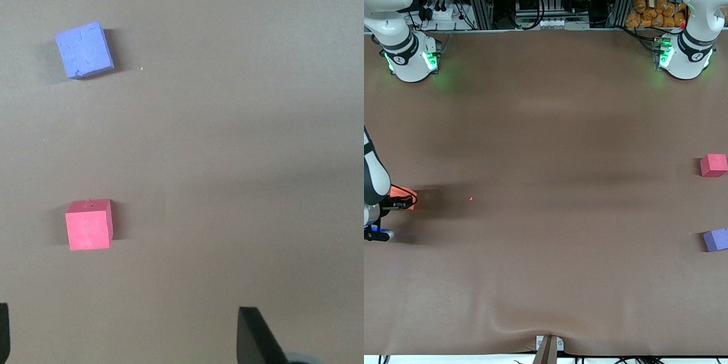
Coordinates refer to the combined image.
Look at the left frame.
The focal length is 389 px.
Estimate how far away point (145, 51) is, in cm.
56.7
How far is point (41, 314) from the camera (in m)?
0.664
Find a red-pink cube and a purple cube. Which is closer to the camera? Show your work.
Red-pink cube: at (90, 226), depth ≈ 56.7 cm
Purple cube: at (86, 50), depth ≈ 51.2 cm
Compare the depths: 51.2 < 56.7
Closer: purple cube
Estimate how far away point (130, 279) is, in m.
0.649
